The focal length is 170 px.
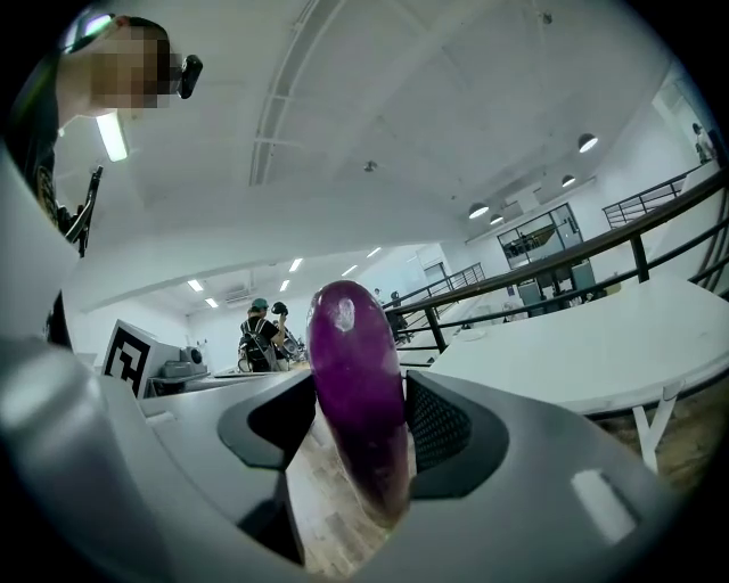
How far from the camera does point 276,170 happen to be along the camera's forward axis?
7.128ft

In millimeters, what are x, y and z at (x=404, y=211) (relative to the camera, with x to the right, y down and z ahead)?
(1017, -1938, 4005)

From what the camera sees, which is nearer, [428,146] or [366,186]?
[428,146]

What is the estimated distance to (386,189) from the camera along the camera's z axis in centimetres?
361.1

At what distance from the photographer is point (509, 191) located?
450.4 centimetres

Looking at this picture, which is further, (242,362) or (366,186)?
(366,186)

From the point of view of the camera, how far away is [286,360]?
1754mm

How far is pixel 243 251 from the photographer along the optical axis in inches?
76.14

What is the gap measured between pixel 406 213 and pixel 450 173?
1494 mm

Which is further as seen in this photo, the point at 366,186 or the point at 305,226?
the point at 366,186

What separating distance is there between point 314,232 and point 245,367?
2.09 m

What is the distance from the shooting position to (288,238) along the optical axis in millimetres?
2343

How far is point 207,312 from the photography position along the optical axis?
5.43 metres

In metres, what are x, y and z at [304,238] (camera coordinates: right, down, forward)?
(-0.901, -0.771, 2.488)

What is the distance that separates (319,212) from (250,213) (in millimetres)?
1107

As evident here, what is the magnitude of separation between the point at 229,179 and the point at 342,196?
1.93m

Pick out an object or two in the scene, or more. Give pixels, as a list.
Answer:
- eggplant (355, 386)

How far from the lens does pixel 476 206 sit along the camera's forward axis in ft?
11.06
